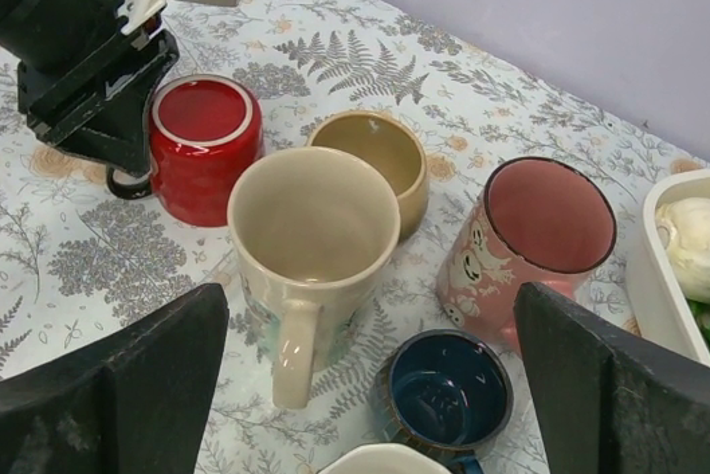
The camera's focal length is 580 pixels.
**In which lateral direction, left or right, does the red mug located at x=207, y=144 sit relative to the gripper?**
left

**How much more forward travel do the fingers need to be level with the handle located at x=302, y=312 (mm)?**
71mm

**How far must I translate sideways so my jaws align with the pink mug located at x=540, y=227 (mm)?**
113mm right

**How far forward, along the gripper's axis, is the pink mug located at x=540, y=227 from the tips of the jaws (mm)?**
168mm

**If the hand keeps moving straight where it points, how far until the fingertips are level with the red mug located at x=207, y=144 (mm)?**
214mm

